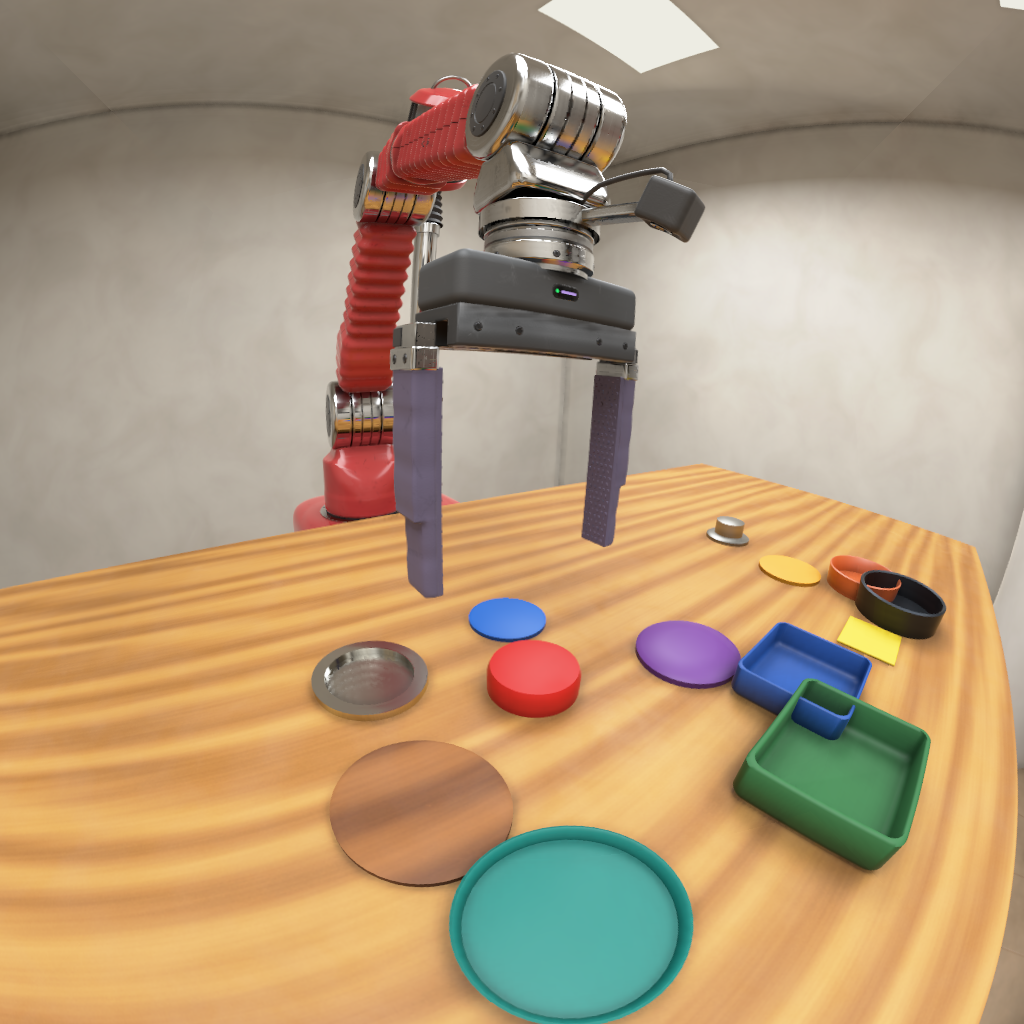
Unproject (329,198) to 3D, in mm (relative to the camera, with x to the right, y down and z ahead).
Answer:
(-996, -1712, 1850)

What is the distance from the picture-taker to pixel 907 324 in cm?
132.1

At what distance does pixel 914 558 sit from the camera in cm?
53.9

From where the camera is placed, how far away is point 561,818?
0.648 ft

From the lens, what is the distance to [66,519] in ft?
4.758

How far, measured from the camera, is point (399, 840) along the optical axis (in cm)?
17.3

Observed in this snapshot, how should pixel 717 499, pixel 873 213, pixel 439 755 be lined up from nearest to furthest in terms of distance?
1. pixel 439 755
2. pixel 717 499
3. pixel 873 213

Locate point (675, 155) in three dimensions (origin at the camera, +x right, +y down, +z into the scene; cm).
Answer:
(103.1, -224.9, 202.0)

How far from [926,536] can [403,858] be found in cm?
106.1

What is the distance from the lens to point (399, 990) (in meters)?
0.099

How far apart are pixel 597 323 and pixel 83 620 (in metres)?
0.545

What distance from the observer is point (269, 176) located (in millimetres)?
1607

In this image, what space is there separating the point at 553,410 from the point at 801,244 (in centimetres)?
208.1

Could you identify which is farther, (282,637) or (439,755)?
(282,637)

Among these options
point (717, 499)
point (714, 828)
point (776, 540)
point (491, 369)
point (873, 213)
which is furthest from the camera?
point (491, 369)

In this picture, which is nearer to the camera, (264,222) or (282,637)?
(282,637)

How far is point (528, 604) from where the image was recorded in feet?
1.357

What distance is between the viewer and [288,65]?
1.113 m

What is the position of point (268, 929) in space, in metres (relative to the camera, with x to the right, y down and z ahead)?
(-0.109, 0.187, 0.112)

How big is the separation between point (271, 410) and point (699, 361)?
2.396 meters

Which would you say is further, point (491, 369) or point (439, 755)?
point (491, 369)

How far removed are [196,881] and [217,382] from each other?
233.0 centimetres

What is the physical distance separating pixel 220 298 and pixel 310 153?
3.140 ft
